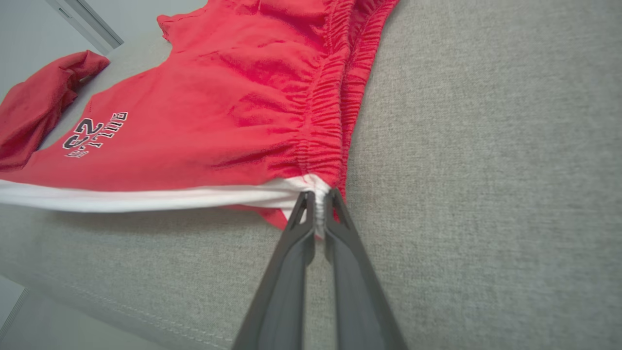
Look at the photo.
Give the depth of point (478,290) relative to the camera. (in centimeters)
9.4

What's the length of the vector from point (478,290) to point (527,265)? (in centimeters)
2.0

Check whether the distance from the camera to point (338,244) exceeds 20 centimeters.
no

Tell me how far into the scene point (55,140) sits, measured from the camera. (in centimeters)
30.7

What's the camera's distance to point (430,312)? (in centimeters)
9.8

